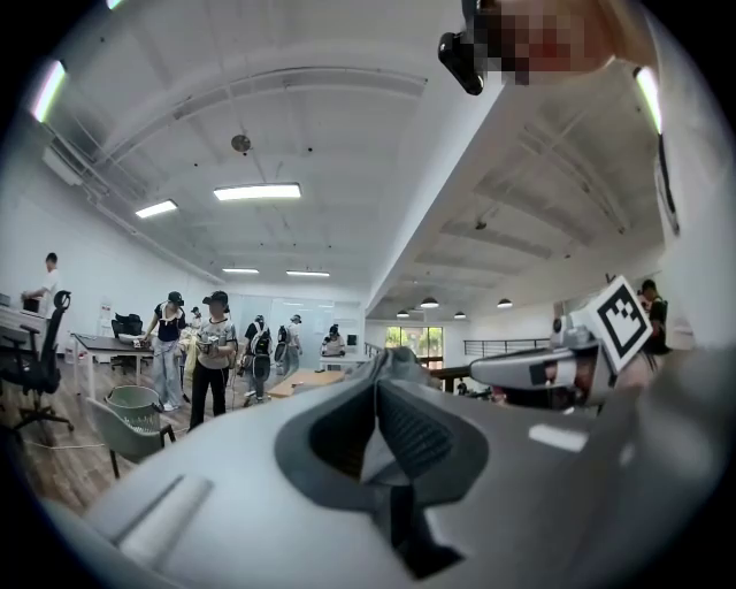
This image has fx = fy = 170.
garment (x, y)	(401, 353)
